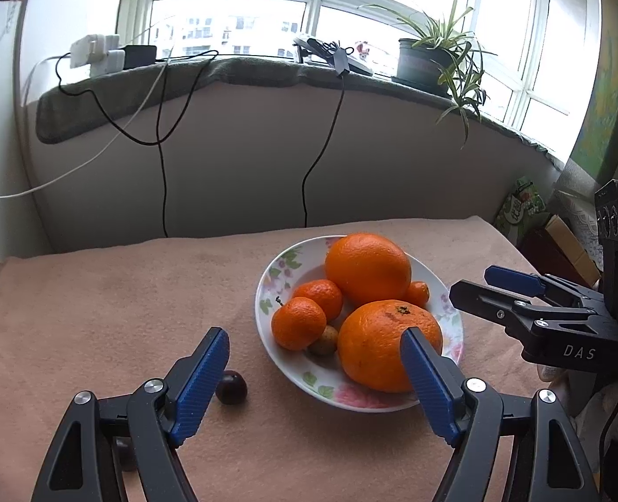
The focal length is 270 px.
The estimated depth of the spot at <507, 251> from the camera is 378 mm.
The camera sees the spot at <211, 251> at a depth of 279 mm.
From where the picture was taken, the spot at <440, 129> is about 474 mm away.
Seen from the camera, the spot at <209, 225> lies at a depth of 437 mm.
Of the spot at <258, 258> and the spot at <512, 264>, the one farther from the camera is the spot at <512, 264>.
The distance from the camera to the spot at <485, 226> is 437 mm.
